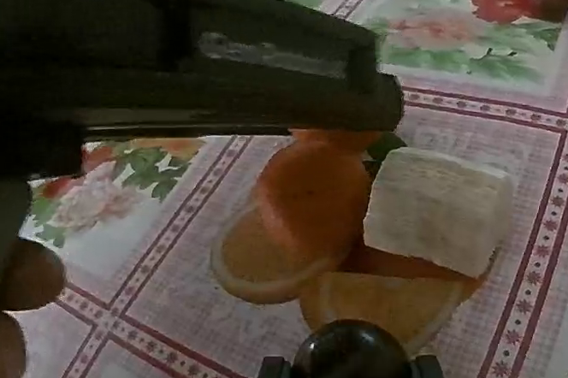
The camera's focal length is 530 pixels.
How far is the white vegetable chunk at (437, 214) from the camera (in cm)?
14.1
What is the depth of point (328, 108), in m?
0.090
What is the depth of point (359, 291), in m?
0.150
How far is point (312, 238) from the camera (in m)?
0.147
